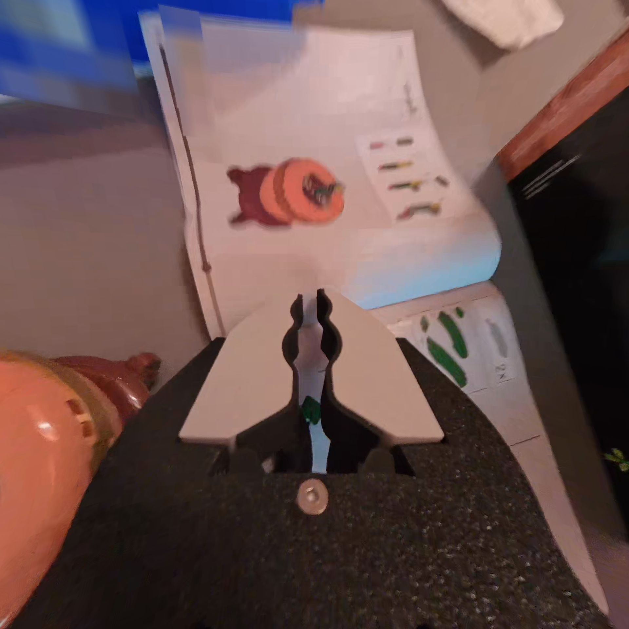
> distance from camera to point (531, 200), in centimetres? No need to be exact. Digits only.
17
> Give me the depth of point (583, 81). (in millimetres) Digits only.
135
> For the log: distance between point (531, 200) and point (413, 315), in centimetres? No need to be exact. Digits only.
11
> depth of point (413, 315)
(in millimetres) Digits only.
163
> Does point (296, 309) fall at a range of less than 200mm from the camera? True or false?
true
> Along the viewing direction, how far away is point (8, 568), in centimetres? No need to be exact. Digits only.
6
